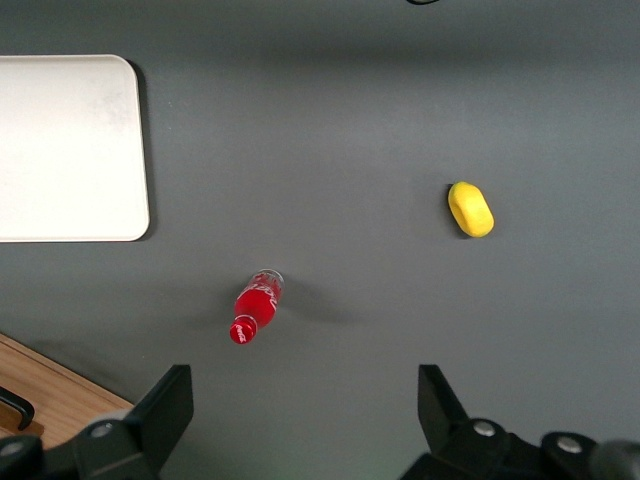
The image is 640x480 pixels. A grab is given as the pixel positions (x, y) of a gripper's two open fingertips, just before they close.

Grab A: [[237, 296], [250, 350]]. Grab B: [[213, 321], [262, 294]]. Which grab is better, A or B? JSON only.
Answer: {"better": "A", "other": "slips"}

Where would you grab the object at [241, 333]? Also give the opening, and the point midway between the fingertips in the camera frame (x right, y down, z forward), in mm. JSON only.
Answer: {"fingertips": [[227, 314], [265, 332]], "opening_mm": 50, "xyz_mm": [-92, 98, 454]}

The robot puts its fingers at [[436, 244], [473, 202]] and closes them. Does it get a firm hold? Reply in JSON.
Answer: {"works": false, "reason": "finger_hits_object"}

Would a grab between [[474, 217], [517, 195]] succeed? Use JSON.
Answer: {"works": false, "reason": "finger_hits_object"}

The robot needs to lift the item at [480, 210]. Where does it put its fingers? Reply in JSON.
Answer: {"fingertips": [[447, 229], [487, 189]]}

